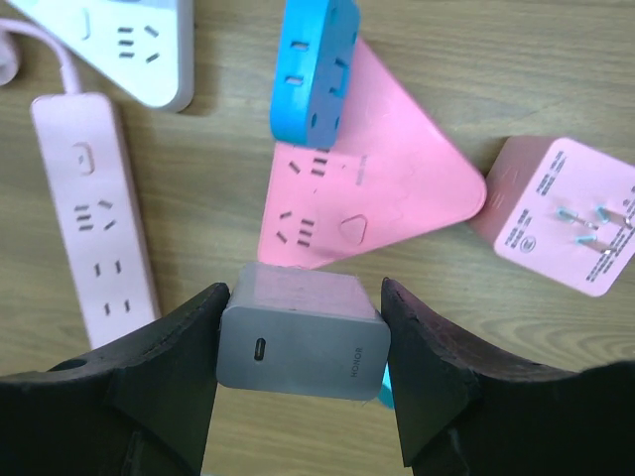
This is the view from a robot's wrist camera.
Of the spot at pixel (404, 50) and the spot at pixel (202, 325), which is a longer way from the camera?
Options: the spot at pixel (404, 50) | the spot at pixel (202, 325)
the spot at pixel (404, 50)

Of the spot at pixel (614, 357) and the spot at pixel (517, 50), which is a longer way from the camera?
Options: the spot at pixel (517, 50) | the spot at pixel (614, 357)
the spot at pixel (614, 357)

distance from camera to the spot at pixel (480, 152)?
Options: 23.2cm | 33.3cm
23.2cm

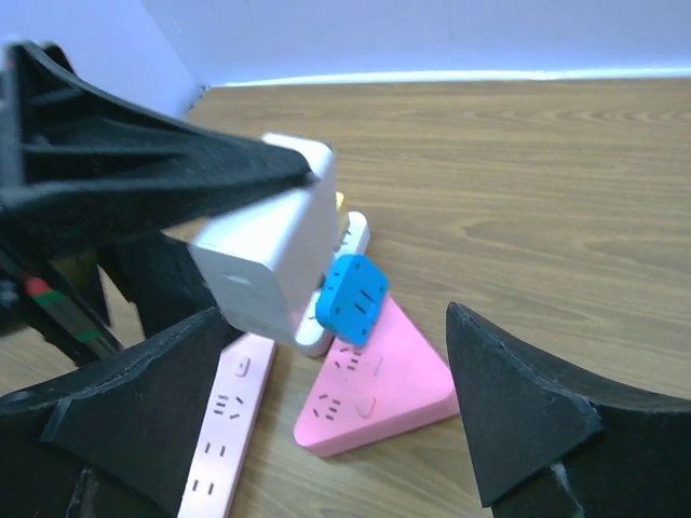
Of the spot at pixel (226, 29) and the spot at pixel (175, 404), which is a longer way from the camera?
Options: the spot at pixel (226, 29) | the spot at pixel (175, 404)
the spot at pixel (226, 29)

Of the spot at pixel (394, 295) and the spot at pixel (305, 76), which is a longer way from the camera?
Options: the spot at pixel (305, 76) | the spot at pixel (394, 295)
the spot at pixel (305, 76)

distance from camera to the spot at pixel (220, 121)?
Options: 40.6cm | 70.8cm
70.8cm

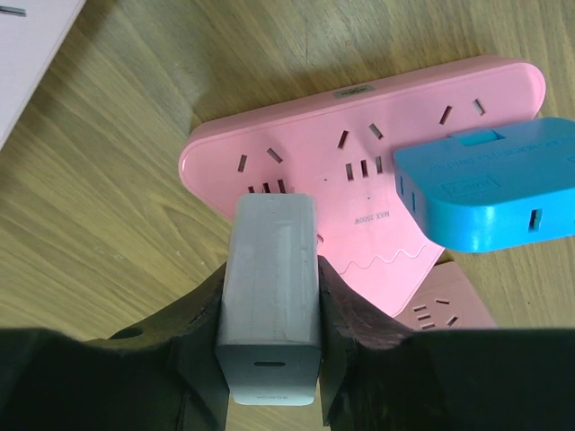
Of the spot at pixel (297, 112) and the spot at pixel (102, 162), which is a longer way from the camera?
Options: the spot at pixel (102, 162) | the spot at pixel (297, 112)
the spot at pixel (102, 162)

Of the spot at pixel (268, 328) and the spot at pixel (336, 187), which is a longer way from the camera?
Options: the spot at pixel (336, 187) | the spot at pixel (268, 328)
the spot at pixel (336, 187)

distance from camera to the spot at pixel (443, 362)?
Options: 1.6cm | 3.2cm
3.2cm

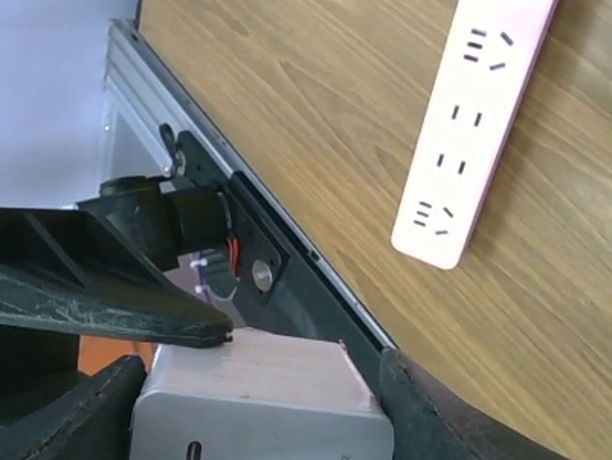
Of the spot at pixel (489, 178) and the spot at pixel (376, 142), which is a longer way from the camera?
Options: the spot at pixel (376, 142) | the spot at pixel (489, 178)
the spot at pixel (376, 142)

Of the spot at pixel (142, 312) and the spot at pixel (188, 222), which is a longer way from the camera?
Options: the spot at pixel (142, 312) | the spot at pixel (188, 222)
the spot at pixel (188, 222)

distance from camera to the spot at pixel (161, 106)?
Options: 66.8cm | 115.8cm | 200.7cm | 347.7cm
66.8cm

